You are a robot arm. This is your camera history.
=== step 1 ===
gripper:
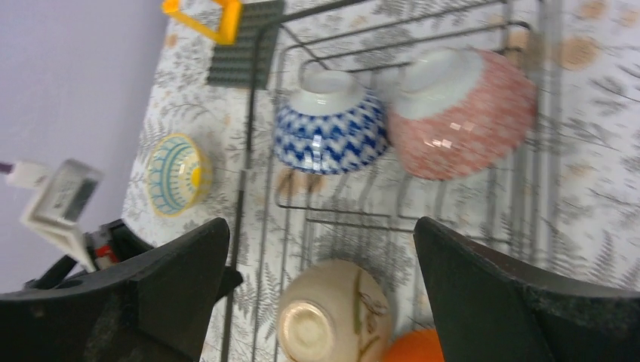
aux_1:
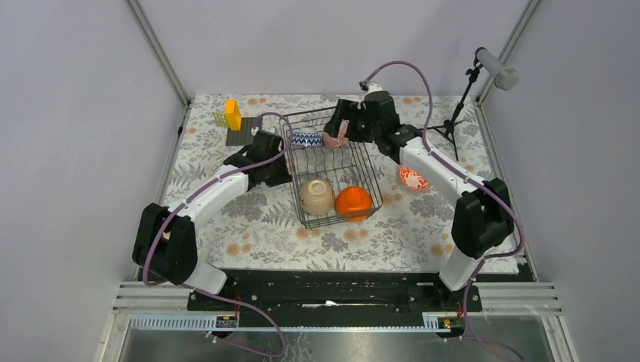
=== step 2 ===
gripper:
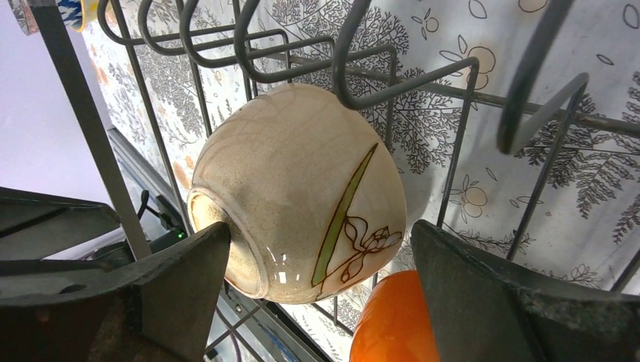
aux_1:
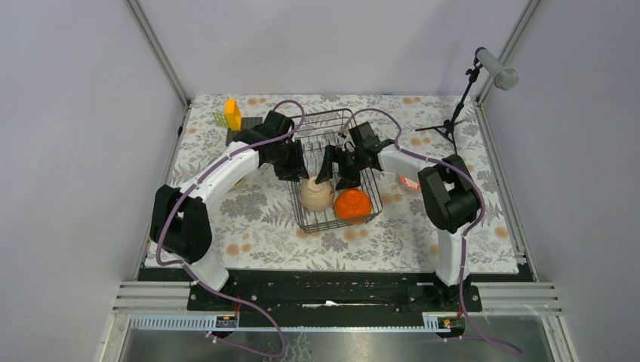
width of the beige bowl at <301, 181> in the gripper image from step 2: 74 millimeters
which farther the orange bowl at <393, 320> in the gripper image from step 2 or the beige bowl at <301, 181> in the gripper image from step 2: The orange bowl
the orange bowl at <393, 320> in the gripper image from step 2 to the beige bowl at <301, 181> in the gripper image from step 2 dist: 82 millimeters
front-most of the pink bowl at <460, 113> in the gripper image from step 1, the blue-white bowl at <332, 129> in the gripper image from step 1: The pink bowl
